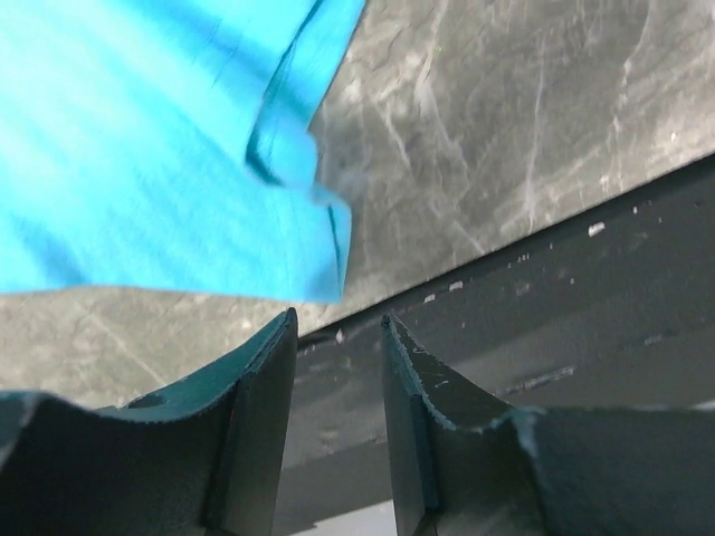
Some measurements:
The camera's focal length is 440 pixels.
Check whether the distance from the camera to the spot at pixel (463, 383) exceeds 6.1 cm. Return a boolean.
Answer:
true
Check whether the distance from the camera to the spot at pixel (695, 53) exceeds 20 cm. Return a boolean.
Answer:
false
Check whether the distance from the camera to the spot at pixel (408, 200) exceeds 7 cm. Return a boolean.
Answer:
true
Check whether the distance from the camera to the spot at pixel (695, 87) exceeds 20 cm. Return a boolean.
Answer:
false
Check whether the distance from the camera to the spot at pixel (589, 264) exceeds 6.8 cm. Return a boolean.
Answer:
true
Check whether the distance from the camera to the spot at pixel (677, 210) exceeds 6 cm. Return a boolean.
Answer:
true
